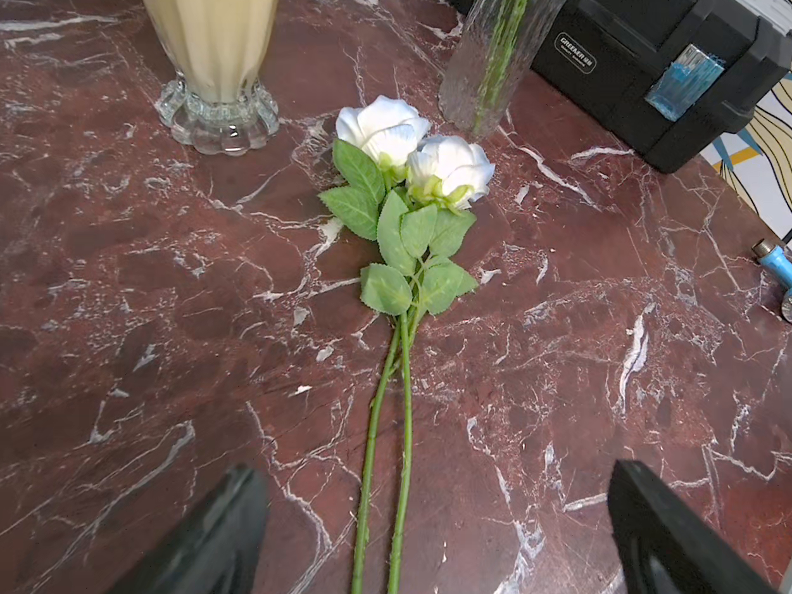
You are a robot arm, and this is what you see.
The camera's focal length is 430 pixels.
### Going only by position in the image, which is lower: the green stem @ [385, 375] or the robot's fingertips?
the robot's fingertips

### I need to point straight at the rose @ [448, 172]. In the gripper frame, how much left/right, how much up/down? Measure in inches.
0.4 in right, 1.1 in down

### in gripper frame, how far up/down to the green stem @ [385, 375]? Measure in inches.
5.1 in down

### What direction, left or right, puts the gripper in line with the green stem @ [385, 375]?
left

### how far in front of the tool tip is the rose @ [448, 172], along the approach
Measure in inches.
11.1 in

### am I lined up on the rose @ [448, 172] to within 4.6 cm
yep

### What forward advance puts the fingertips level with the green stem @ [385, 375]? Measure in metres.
0.166 m

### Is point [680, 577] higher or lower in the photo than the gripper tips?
lower

